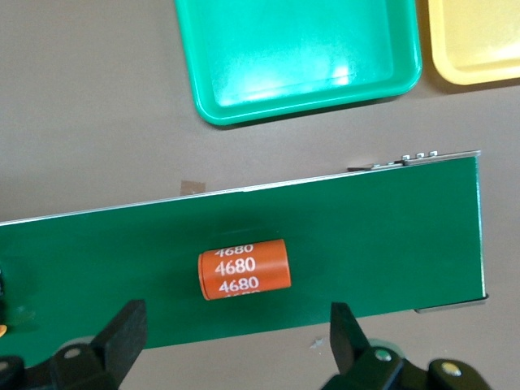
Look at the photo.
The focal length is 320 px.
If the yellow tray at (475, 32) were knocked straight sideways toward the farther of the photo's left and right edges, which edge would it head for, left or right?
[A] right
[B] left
B
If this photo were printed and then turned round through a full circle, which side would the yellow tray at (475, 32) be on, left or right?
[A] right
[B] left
A
